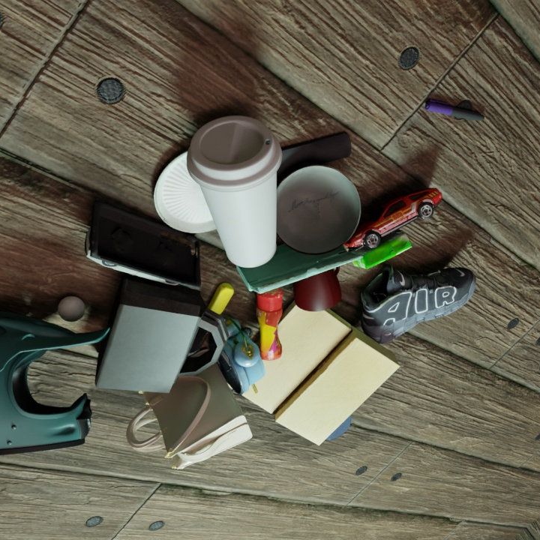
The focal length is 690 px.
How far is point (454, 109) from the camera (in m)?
1.159
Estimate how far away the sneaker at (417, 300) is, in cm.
136.5
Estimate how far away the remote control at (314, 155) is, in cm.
109.1
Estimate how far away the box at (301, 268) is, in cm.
115.8
